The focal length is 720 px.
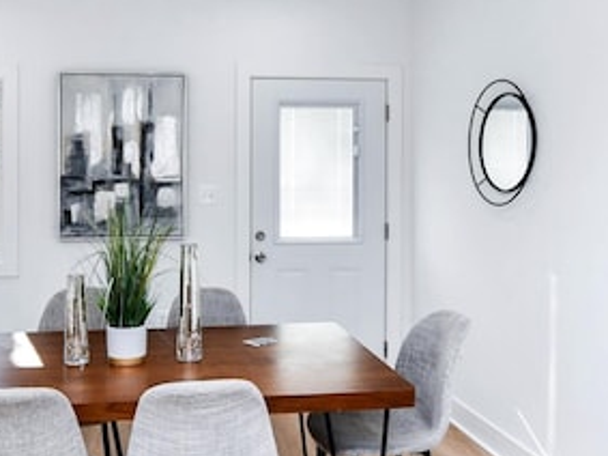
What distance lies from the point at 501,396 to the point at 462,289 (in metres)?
0.65

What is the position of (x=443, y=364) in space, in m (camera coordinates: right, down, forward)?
(0.45, 0.44, 2.40)

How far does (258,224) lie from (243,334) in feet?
5.83

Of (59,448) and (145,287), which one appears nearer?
(59,448)

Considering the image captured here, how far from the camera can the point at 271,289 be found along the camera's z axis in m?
4.56

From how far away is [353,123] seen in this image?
4641 mm

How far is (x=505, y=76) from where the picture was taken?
140 inches

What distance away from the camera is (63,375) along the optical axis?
7.03ft

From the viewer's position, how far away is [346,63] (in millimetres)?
4606

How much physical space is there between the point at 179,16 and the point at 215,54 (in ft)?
1.06

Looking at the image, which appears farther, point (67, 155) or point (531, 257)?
point (67, 155)

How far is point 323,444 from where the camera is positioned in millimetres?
2420

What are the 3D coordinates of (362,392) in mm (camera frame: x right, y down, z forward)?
(157, 462, 2047)

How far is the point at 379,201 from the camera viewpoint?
4.68 meters

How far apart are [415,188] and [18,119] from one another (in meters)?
2.49

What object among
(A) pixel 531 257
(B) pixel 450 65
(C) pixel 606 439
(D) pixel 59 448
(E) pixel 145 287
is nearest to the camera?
(D) pixel 59 448

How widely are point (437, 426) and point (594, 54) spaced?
1556 millimetres

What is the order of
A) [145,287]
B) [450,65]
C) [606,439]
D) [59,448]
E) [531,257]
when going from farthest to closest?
1. [450,65]
2. [531,257]
3. [606,439]
4. [145,287]
5. [59,448]

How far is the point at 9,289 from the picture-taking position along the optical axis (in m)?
4.24

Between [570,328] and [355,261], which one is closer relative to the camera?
[570,328]

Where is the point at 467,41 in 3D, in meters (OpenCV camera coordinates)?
(0.85, -0.98, 3.96)

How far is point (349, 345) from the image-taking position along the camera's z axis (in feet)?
8.66

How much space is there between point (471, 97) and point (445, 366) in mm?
1943
